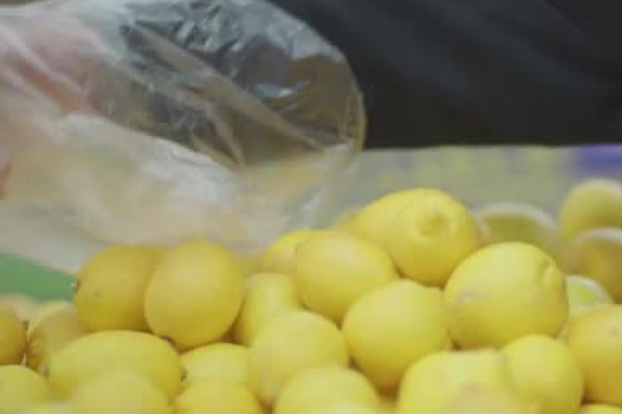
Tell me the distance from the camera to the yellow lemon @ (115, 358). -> Approx. 3.5ft.
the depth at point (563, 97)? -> Approx. 4.5ft.
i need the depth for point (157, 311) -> Approx. 3.7ft.
